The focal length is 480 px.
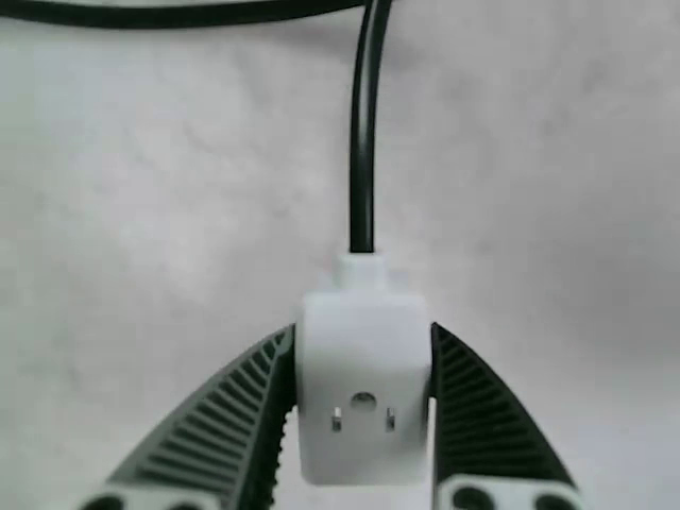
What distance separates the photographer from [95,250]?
132 millimetres

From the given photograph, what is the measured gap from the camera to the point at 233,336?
0.474 ft

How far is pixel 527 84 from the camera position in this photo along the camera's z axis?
113 mm

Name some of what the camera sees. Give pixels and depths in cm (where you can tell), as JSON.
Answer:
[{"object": "table", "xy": [128, 213], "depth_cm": 12.7}, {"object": "white cord-end connector", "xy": [361, 398]}, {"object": "black cord", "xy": [363, 128]}]

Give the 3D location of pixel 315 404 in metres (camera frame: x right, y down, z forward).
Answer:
(-0.003, 0.035, 0.111)

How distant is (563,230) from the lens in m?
0.130

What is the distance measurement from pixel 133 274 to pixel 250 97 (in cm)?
6.0

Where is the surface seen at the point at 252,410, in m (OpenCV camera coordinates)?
(-0.015, 0.032, 0.096)

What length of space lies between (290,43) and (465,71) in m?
0.041

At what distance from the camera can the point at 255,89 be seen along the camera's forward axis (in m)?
0.114

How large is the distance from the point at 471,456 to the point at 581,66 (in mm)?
89

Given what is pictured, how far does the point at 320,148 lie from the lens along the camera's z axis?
0.392 ft

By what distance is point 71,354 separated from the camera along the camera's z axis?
0.148 meters

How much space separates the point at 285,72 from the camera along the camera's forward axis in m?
0.112

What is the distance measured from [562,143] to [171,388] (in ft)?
0.434

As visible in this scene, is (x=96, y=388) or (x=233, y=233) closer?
(x=233, y=233)

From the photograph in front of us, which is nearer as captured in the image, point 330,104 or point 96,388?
point 330,104
